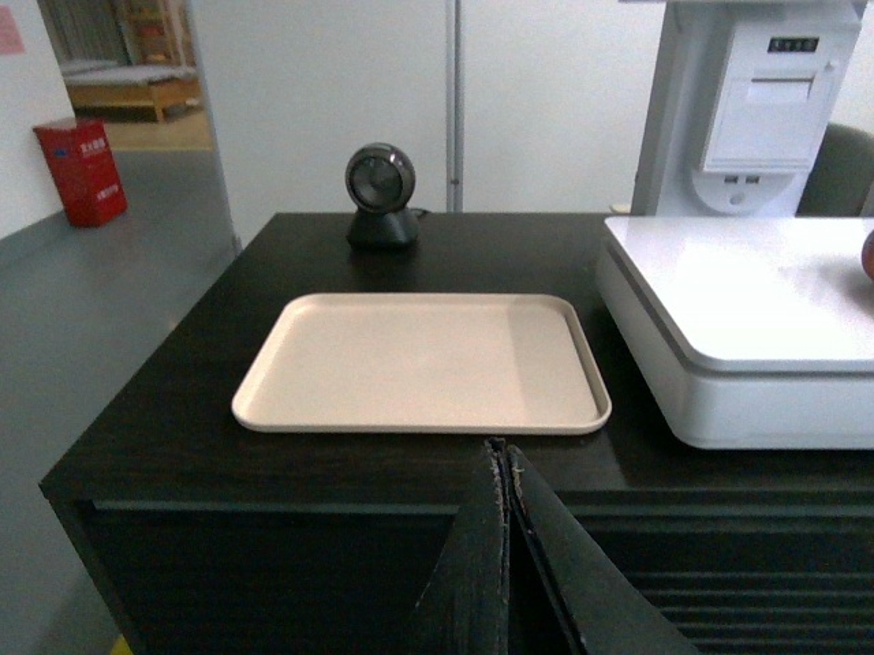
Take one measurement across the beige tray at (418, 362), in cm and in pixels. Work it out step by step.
True span: about 30.7 cm
Opposite edges: (254, 362), (595, 364)
Span in pixels = sqrt((595 - 254)^2 + (364 - 362)^2) = 341 px
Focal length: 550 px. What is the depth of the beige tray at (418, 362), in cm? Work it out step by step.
Distance from the camera = focal length * true span / span in pixels = 550 * 30.7 / 341 = 49.5 cm
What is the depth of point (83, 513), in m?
0.41
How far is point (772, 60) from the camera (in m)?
0.56
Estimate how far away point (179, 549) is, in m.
0.42
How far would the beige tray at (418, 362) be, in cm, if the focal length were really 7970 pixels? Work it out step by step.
Distance from the camera = focal length * true span / span in pixels = 7970 * 30.7 / 341 = 717.5 cm
